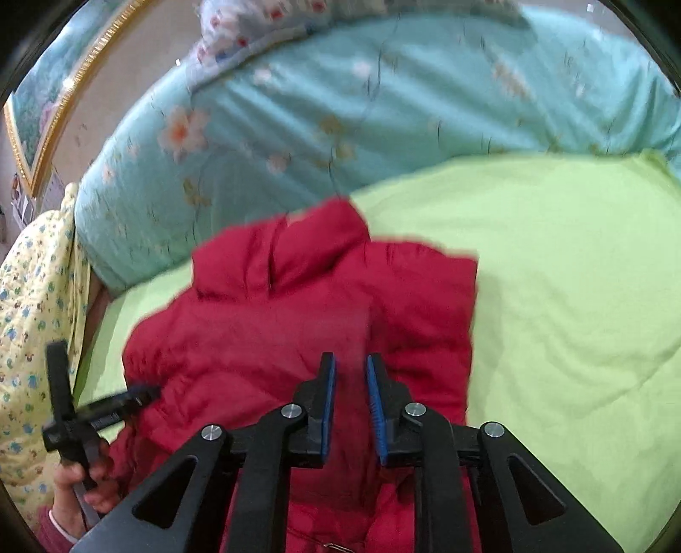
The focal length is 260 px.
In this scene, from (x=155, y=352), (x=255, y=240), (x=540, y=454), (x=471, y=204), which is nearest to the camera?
(x=540, y=454)

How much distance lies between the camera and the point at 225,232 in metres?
0.348

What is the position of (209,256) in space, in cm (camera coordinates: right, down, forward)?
(-18.6, -3.0, 33.7)

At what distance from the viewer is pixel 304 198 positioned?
0.401m

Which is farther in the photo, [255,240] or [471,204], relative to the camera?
[255,240]

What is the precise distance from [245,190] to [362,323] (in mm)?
334

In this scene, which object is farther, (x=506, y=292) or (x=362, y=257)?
(x=362, y=257)

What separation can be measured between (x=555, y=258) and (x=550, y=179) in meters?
0.157

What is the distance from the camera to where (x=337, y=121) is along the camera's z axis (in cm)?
32.0

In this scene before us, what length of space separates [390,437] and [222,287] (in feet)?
0.983

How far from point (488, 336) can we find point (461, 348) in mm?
45

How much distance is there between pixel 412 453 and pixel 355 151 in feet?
1.203

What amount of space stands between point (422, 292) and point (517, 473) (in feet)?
0.453

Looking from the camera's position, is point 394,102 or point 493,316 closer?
point 493,316

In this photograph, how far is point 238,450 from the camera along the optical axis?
60 mm

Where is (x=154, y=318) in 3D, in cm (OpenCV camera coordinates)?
(-22.0, 4.6, 24.9)

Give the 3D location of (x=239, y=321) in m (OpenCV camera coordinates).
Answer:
(-0.080, 0.034, 0.194)

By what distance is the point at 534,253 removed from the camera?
0.205 metres

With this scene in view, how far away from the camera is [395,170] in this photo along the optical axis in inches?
14.07

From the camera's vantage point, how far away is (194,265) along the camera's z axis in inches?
13.63

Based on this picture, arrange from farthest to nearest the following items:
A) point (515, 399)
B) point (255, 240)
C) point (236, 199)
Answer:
point (236, 199) → point (255, 240) → point (515, 399)

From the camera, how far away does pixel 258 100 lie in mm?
302

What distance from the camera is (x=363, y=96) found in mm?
300
